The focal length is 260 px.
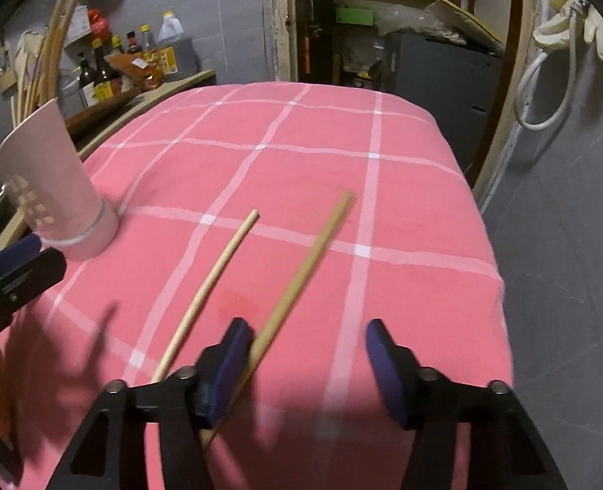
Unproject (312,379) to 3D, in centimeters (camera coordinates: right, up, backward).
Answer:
(0.5, -6.1, -10.4)

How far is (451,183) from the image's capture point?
18.9 cm

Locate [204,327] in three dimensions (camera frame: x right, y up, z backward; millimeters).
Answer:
(-51, -43, -122)

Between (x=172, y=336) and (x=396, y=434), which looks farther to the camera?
(x=172, y=336)

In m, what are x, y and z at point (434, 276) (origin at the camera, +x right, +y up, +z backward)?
(0.079, -0.018, -0.137)

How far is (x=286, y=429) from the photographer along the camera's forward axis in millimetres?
88

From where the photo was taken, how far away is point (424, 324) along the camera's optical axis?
0.387ft

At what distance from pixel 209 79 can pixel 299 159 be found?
0.700 metres

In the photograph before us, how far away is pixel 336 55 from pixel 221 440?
1784 mm

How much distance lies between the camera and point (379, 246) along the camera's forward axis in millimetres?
154

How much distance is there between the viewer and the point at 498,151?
600 millimetres

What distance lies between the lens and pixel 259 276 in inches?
5.58

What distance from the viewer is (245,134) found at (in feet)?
0.810

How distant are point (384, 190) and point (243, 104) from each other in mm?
232

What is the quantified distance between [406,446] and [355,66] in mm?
2027

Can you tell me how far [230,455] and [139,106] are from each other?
65.8cm

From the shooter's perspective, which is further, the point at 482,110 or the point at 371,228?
the point at 482,110

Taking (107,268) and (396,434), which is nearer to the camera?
(396,434)

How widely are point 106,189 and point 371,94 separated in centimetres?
37.0

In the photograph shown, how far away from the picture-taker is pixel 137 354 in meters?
0.111

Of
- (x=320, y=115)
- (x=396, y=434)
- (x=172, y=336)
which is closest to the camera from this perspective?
(x=396, y=434)

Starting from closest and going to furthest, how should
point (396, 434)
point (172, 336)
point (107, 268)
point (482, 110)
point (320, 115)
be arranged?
point (396, 434) < point (172, 336) < point (107, 268) < point (320, 115) < point (482, 110)

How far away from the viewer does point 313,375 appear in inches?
4.15
